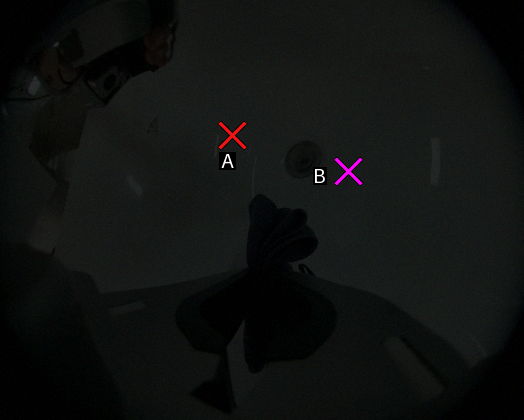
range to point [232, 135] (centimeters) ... 21.7
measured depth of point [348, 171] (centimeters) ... 15.4
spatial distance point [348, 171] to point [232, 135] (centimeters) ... 21.2
